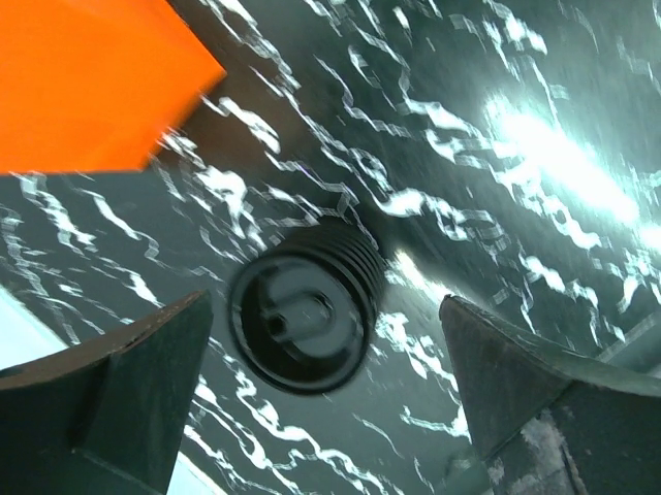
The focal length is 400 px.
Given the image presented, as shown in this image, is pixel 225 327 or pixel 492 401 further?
pixel 225 327

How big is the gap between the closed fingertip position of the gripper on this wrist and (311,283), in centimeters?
8.2

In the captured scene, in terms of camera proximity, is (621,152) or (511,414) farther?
(621,152)

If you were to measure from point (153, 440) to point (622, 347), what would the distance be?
30.0 centimetres

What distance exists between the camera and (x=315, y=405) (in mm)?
340

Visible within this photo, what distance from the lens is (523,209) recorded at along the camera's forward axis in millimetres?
270

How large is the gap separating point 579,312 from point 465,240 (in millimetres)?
93

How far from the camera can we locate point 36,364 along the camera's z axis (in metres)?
0.079

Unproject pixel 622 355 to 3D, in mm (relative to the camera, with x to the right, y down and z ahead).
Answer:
(200, 72, 275)

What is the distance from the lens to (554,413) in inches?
2.99

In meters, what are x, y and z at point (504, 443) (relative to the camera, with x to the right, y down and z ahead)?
(0.042, 0.047, 0.096)

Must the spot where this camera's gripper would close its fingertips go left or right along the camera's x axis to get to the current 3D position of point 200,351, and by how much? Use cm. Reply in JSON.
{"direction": "left", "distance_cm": 4.4}

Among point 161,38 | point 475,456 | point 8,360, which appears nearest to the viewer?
point 161,38

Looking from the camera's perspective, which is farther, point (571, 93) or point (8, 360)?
point (8, 360)

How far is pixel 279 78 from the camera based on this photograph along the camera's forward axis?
11.42 inches

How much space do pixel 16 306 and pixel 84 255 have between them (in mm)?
109

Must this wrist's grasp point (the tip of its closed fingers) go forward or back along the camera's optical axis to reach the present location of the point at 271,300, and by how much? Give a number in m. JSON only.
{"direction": "forward", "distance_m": 0.098}

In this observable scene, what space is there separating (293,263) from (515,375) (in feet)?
0.491

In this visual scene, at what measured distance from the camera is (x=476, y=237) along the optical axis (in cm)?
28.1

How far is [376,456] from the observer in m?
0.337

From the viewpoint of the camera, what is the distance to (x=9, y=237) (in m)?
0.380

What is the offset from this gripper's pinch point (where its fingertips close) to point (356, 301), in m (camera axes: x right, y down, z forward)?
(0.015, 0.007, 0.064)

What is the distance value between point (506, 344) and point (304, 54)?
0.254m

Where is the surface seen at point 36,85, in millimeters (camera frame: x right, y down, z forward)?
(-137, -77, 185)

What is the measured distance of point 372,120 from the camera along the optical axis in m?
0.281

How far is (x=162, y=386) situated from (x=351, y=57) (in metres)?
0.246

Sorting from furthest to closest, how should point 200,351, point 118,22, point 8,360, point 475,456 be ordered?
point 8,360
point 475,456
point 118,22
point 200,351
